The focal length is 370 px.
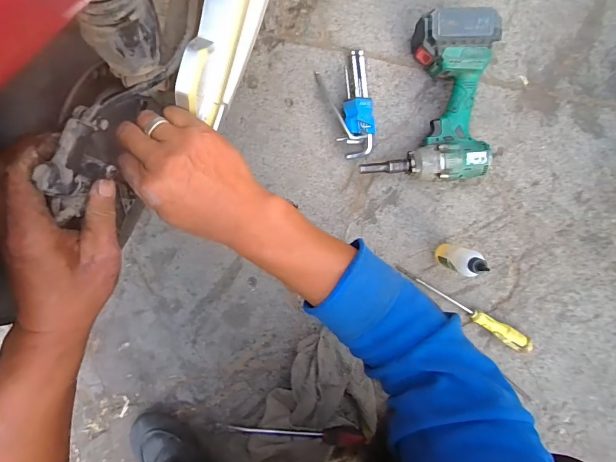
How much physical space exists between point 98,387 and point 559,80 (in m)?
0.935

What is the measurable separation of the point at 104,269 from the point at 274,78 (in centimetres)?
44.2

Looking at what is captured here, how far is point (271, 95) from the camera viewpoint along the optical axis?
2.013ft

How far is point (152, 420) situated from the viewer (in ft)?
2.062

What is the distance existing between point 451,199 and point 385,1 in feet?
1.126

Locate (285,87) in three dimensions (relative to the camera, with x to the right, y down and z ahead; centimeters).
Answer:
(-3.6, -23.7, 61.3)

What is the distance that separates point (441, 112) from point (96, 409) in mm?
778

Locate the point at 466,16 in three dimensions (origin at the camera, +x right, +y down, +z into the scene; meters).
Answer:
(0.228, -0.308, 0.537)

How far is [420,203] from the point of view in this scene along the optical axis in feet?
2.090

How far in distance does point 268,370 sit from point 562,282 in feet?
1.789

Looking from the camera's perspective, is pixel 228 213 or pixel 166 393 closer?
pixel 228 213

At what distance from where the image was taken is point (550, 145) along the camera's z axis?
63.6cm

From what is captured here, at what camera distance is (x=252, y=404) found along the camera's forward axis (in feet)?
2.133

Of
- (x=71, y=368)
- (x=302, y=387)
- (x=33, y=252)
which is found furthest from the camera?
(x=302, y=387)

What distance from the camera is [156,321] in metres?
0.638

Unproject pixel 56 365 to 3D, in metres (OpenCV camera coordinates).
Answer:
(-0.183, 0.098, 0.268)

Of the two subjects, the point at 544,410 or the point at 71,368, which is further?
the point at 544,410

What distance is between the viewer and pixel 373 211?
0.632 meters

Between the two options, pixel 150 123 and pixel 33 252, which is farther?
pixel 150 123

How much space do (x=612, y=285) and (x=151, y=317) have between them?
0.810 m

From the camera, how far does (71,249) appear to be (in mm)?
268

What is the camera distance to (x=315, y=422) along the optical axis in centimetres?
64.9

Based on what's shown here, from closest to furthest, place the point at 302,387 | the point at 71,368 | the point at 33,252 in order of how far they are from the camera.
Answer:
the point at 33,252 → the point at 71,368 → the point at 302,387
